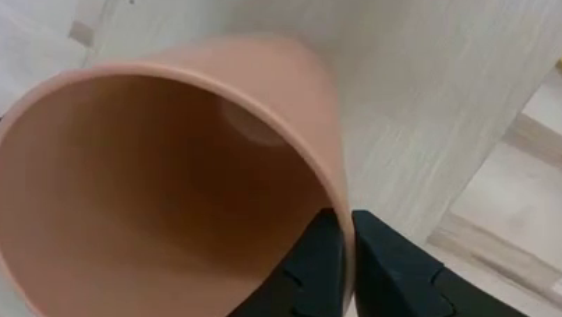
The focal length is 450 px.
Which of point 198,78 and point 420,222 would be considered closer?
point 198,78

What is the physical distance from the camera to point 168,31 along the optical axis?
8.73 inches

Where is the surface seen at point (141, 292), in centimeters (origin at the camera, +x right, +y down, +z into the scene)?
(-4.1, 3.9, 13.7)

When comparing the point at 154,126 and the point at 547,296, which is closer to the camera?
the point at 154,126

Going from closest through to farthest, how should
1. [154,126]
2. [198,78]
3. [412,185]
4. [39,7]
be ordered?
[198,78]
[154,126]
[412,185]
[39,7]

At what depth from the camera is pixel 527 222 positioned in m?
0.275

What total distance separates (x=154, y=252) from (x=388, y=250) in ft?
0.302

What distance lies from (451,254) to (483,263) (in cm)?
2.2

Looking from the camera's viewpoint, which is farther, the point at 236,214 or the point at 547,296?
the point at 547,296

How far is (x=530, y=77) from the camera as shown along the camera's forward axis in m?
0.203

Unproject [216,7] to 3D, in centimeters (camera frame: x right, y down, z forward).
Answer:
(-3.0, -7.1, 21.4)

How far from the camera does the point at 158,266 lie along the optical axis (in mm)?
147

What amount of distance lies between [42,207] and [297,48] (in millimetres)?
126

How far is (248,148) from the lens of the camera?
0.213 meters

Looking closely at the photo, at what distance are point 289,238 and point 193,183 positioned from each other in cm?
4.8

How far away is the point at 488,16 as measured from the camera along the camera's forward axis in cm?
19.7

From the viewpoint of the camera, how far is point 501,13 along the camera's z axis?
0.196m

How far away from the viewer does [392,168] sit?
22.8 centimetres

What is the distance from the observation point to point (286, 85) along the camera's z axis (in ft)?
0.409

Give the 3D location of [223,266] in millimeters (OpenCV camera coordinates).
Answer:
(-19, 36, 155)

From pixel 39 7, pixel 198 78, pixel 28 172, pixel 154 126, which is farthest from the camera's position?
pixel 39 7

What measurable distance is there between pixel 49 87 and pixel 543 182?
269 mm

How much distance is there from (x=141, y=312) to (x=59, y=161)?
0.047 m
